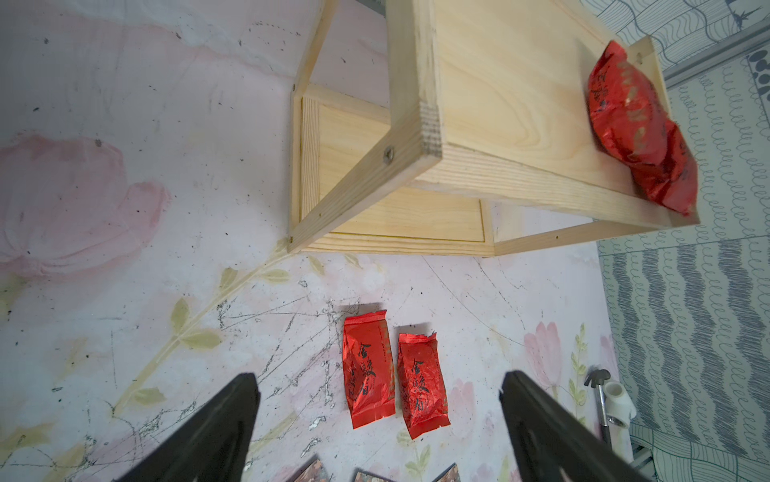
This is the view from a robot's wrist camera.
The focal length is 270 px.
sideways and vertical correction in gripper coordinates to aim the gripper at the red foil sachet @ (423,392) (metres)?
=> right by 0.049 / down by 0.194
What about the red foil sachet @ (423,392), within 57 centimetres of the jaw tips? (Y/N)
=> Y
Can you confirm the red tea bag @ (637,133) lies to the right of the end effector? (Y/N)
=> Y
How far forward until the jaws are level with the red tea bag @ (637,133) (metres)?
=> 0.132
